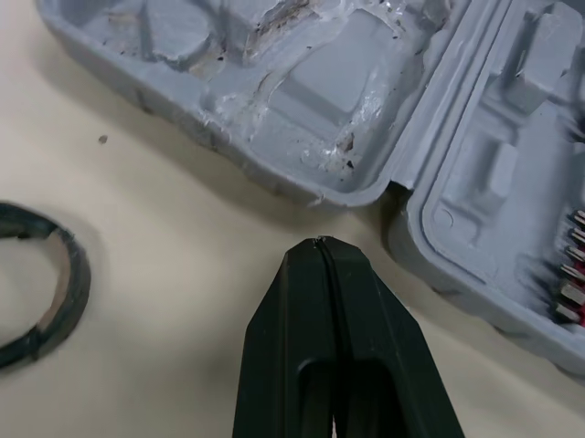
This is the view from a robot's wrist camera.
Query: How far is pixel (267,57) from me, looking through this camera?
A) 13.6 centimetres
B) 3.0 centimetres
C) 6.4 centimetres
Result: A
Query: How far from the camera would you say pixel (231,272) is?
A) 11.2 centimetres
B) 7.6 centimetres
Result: A
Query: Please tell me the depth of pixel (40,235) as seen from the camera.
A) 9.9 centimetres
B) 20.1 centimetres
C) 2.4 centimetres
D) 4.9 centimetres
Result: A
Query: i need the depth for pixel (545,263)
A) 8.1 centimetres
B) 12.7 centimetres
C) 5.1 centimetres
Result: B
